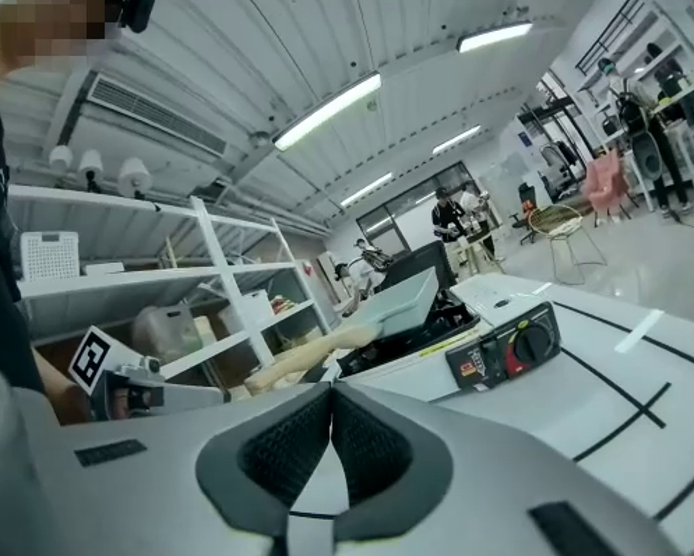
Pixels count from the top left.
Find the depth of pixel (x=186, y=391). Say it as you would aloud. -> Fifteen centimetres
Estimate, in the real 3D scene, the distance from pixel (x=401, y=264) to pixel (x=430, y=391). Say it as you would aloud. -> One hundred thirty-eight centimetres
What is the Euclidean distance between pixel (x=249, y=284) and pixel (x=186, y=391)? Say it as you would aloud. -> One hundred eighty-seven centimetres
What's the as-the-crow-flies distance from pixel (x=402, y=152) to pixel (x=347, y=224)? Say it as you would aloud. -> One hundred eighty-eight centimetres
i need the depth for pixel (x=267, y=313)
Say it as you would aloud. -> One hundred forty centimetres
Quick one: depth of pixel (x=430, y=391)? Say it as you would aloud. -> Twenty-three centimetres
